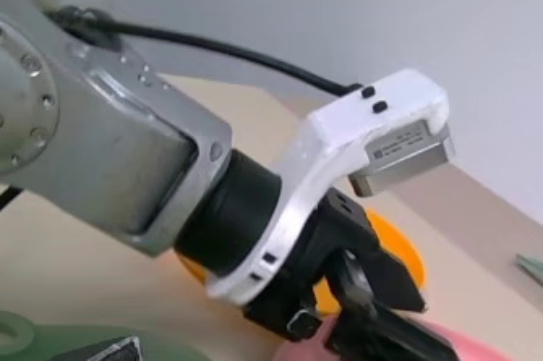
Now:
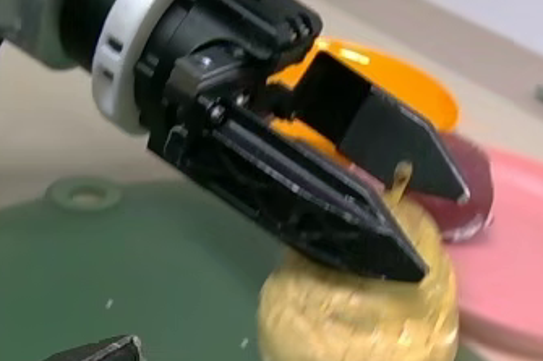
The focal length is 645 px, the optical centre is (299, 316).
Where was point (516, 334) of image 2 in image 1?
out of view
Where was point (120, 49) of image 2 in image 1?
moved
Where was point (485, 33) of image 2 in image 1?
[477, 188]
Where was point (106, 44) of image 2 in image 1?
moved
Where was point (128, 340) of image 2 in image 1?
on the gripper
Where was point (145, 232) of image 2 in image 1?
out of view
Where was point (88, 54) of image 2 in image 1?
moved
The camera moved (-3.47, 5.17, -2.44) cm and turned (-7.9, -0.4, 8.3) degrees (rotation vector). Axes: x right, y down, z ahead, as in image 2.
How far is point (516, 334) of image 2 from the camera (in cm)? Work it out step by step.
In image 1: out of view, so can't triangulate
Depth by eye ≈ 28.8 cm
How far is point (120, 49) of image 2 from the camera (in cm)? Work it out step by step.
In image 1: it moved, so can't triangulate
Depth by eye ≈ 18.6 cm
